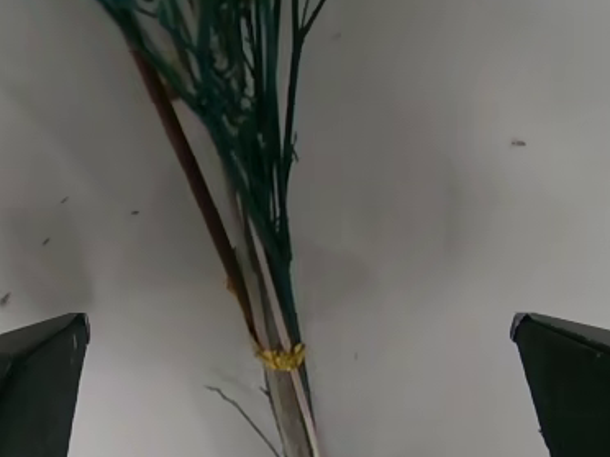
Q: What's the camera's distance to pixel (117, 312)?
(1) 0.476 m
(2) 0.233 m
(3) 0.114 m
(4) 0.056 m
A: (3)
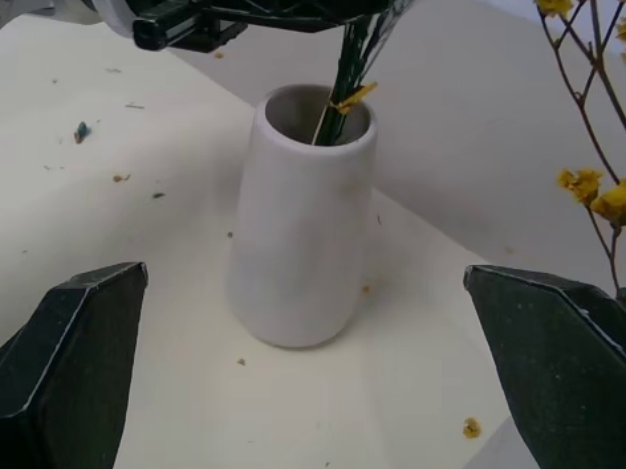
Q: What's the camera's distance to pixel (601, 204)?
(1) 0.089 m
(2) 0.147 m
(3) 0.032 m
(4) 0.054 m
A: (2)
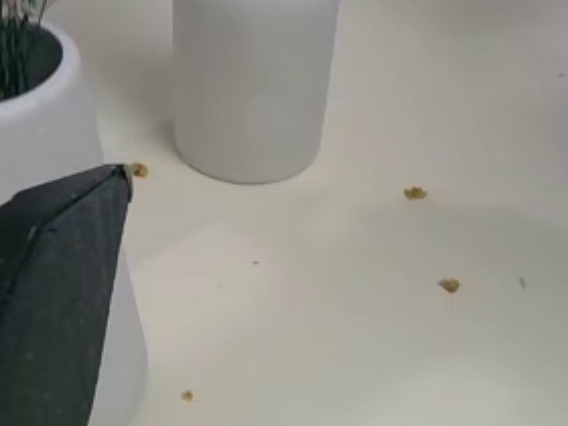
Q: What's the camera's distance to pixel (461, 15)?
(1) 1.392 m
(2) 0.856 m
(3) 0.324 m
(4) 0.527 m
A: (4)
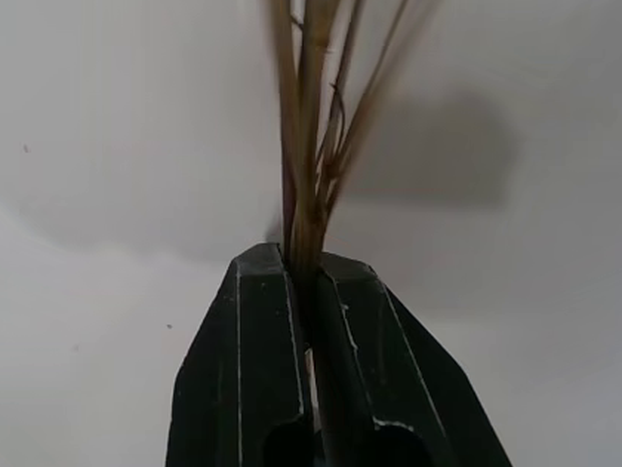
Q: What's the camera's distance to pixel (116, 280)?
(1) 0.074 m
(2) 0.129 m
A: (2)
